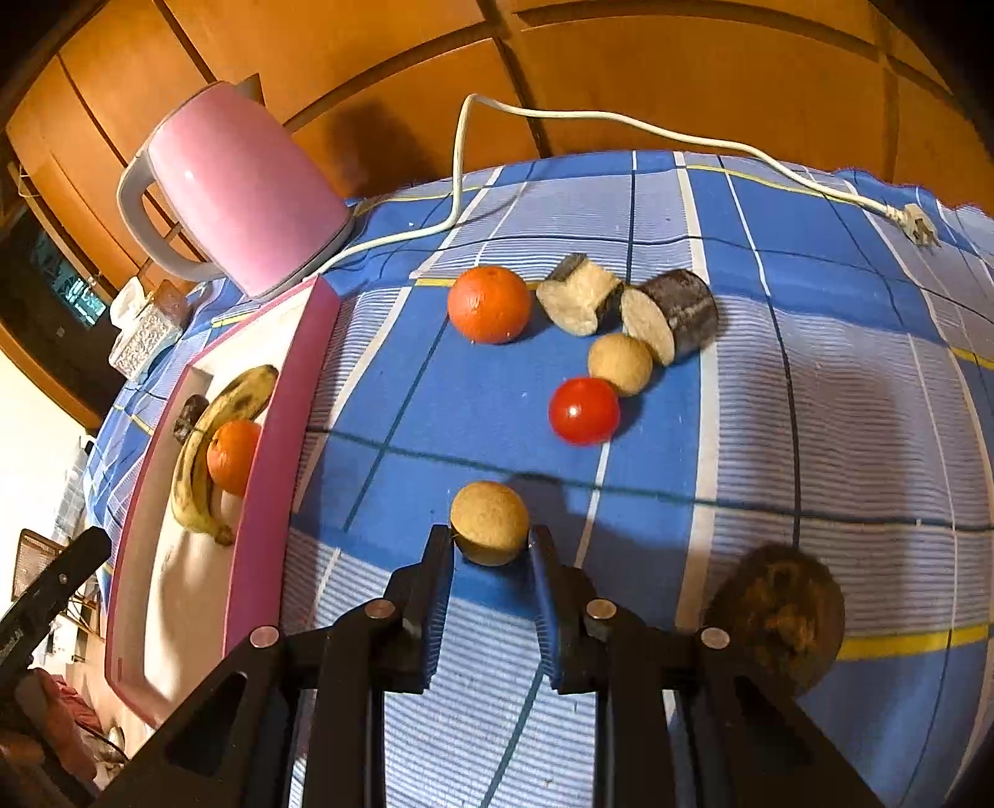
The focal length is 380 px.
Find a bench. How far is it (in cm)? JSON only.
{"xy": [807, 435], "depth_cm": 10.9}
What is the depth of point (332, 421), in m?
0.19
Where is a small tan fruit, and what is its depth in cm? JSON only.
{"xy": [490, 521], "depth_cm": 11.3}
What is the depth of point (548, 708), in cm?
9.5
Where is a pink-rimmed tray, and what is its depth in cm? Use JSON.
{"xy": [266, 447], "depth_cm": 15.6}
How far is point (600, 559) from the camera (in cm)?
11.7
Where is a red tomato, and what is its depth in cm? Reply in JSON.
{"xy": [583, 409], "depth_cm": 12.8}
